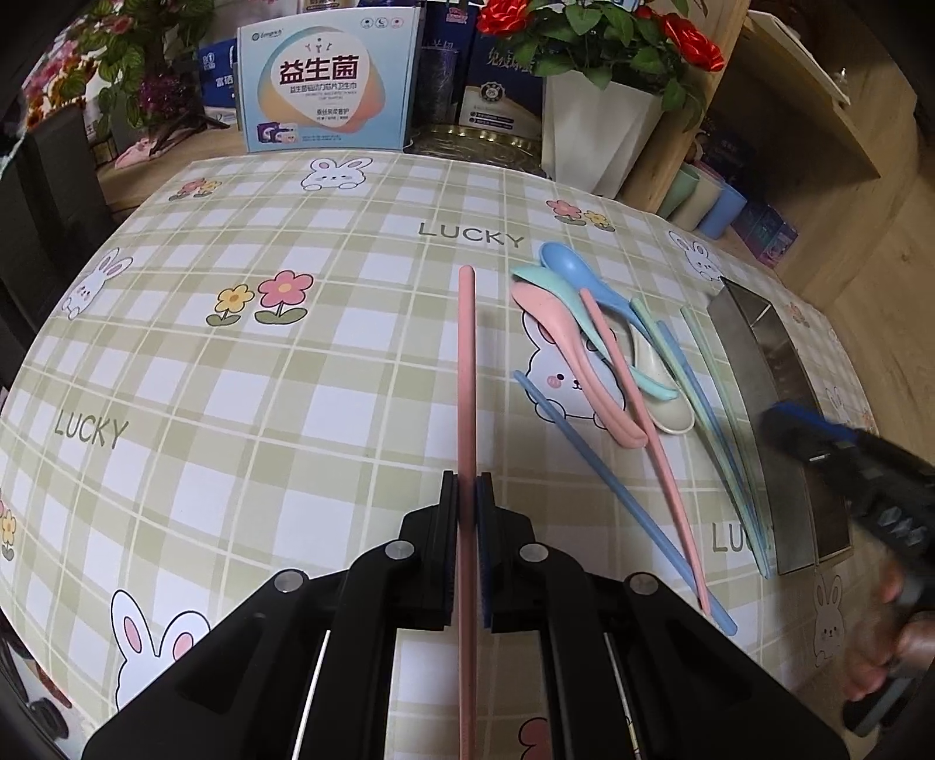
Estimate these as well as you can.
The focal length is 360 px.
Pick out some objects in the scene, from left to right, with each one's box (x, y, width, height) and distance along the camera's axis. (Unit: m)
1. dark blue box: [459, 33, 84, 107], 0.493 m
2. pink spoon: [511, 281, 137, 167], 0.231 m
3. mint green spoon: [511, 265, 168, 136], 0.236 m
4. blue chopstick: [514, 371, 223, 265], 0.146 m
5. blue spoon: [539, 242, 113, 102], 0.267 m
6. white flower pot: [542, 71, 120, 126], 0.348 m
7. white spoon: [629, 324, 66, 111], 0.201 m
8. green chopstick: [631, 297, 140, 281], 0.188 m
9. green chopstick: [680, 306, 88, 240], 0.286 m
10. dark blue box: [691, 112, 65, 74], 0.487 m
11. blue cup: [697, 184, 50, 55], 0.420 m

